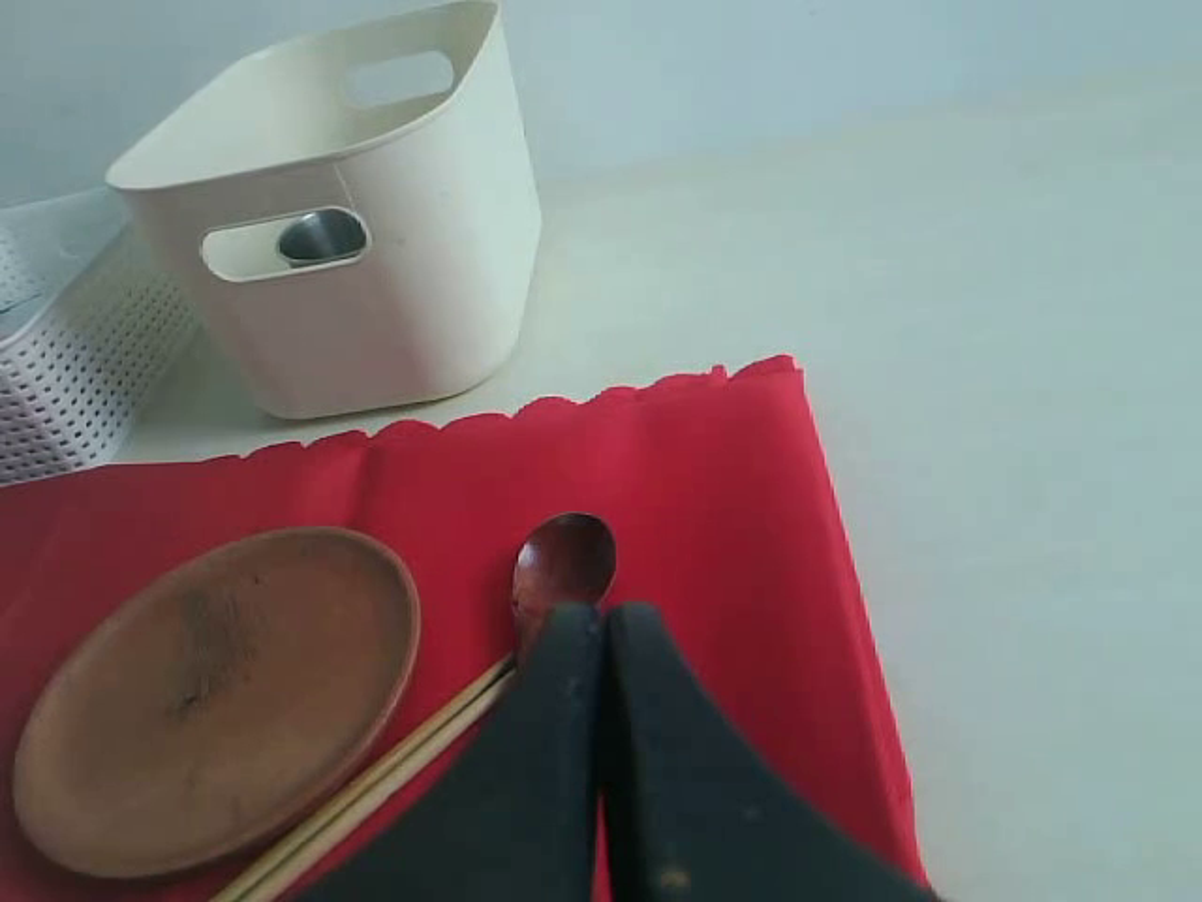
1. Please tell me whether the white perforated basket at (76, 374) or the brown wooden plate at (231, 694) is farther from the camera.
the white perforated basket
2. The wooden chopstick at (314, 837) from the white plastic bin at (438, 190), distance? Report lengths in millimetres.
roughly 270 mm
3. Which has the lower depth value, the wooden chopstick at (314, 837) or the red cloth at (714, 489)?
the wooden chopstick
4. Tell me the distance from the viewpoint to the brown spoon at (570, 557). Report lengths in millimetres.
roughly 359 mm
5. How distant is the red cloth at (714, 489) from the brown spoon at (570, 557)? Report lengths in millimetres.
roughly 66 mm
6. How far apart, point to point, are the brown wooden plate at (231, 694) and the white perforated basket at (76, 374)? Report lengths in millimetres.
roughly 244 mm
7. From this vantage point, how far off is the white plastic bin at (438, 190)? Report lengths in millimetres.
roughly 426 mm
